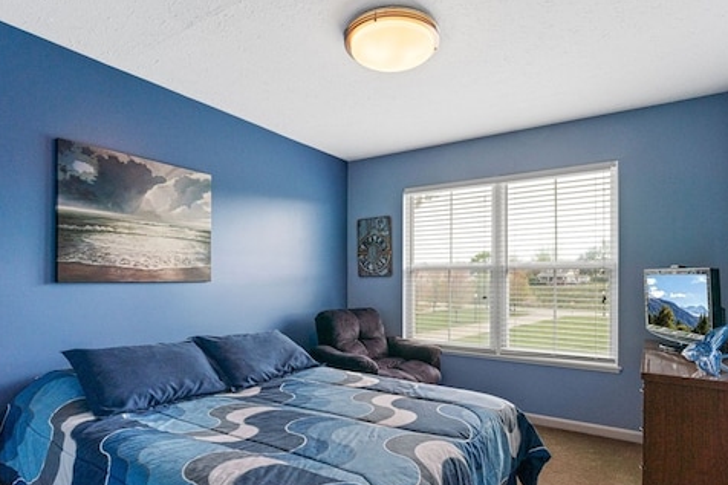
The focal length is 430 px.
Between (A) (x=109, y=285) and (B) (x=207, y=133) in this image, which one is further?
(B) (x=207, y=133)

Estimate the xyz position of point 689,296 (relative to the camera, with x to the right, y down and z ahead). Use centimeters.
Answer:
(199, 33, 259)

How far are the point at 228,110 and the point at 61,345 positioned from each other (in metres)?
2.04

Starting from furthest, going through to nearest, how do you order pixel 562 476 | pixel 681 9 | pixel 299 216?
pixel 299 216 > pixel 562 476 > pixel 681 9

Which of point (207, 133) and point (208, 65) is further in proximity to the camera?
point (207, 133)

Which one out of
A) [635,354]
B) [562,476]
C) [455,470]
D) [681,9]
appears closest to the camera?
[455,470]

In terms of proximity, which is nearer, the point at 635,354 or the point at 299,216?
the point at 635,354

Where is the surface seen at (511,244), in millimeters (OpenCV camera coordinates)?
(1359, 25, 3942)

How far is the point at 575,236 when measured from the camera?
11.9 feet

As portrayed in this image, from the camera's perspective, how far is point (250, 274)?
366 cm

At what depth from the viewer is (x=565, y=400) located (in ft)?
11.5

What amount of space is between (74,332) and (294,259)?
1959 millimetres

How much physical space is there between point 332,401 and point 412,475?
88cm

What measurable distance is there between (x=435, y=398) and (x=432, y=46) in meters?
1.83

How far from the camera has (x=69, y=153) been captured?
99.7 inches

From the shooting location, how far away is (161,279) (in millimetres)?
2951

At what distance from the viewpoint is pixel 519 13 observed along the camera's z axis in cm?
219

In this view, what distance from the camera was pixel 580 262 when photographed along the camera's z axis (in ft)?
11.8

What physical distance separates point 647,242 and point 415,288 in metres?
2.08

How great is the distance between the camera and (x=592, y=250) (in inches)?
140

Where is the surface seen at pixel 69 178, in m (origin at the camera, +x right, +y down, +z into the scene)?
(-1.71, -0.36, 2.53)

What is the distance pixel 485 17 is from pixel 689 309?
2.09m

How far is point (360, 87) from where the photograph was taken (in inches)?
121
